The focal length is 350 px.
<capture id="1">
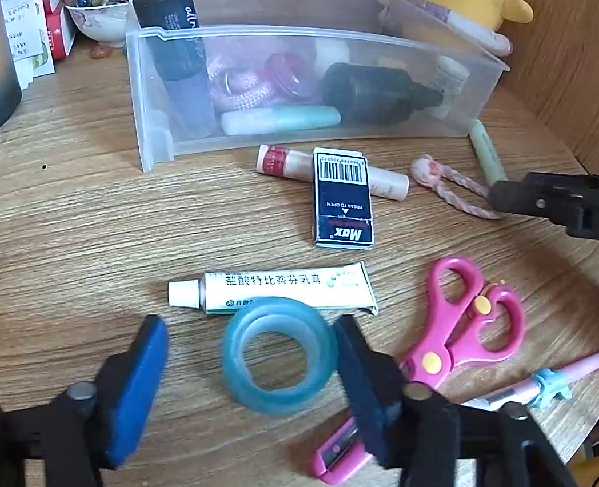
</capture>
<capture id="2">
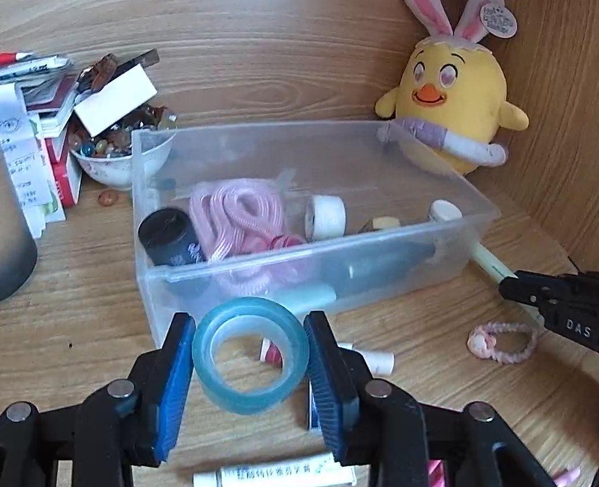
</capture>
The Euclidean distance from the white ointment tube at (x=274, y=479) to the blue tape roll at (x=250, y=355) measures 8.4 cm.
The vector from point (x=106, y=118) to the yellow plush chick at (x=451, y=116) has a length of 35.5 cm.
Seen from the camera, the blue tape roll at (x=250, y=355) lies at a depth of 21.1 cm.
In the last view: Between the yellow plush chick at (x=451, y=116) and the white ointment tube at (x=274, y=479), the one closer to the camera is the white ointment tube.
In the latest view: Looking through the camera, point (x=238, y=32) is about 33.3 cm away.
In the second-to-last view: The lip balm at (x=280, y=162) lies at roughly 17.8 cm from the camera.
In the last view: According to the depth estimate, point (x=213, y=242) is 24.2 cm from the camera.
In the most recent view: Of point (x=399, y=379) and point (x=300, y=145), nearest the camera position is point (x=399, y=379).
